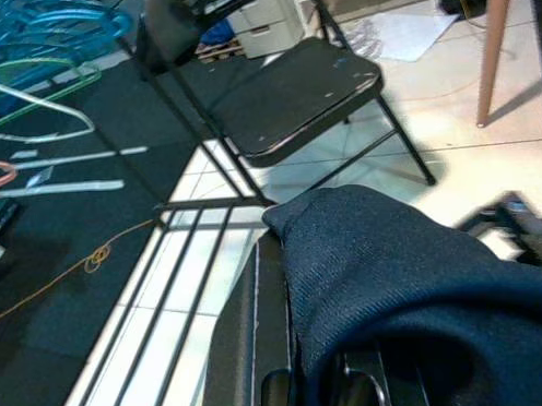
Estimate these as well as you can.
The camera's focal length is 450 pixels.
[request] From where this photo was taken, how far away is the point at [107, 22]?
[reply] Approx. 72.2 cm.
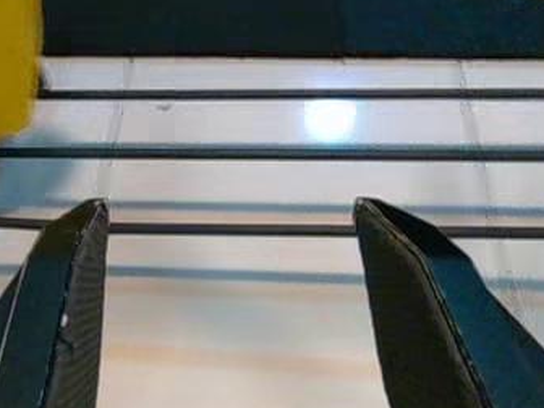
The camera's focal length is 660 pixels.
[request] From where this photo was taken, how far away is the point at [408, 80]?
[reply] Approx. 102.7 cm.
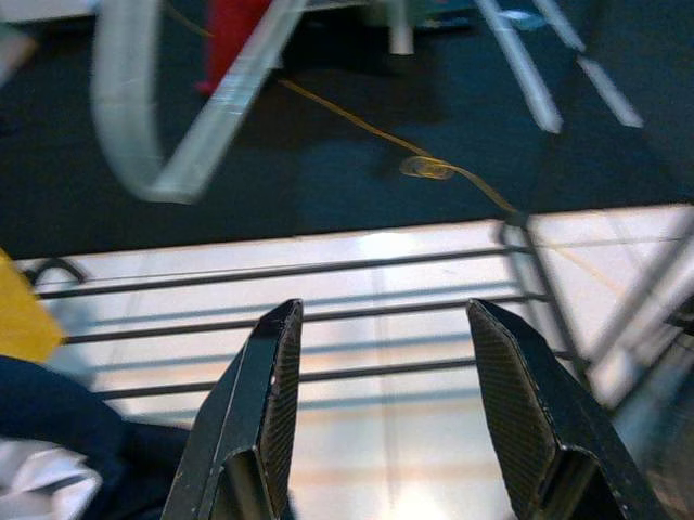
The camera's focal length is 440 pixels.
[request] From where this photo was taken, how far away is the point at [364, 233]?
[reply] Approx. 96.1 cm.
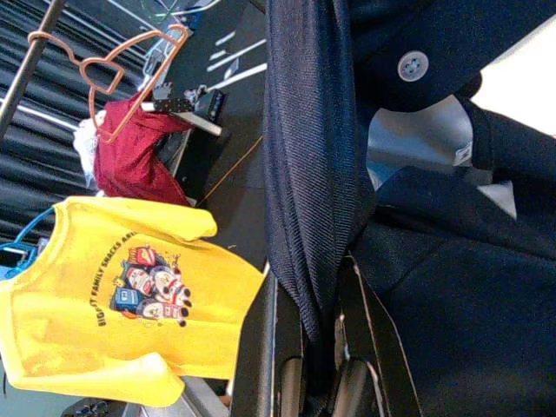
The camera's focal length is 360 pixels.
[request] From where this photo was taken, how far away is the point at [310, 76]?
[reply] Approx. 8.4 cm.
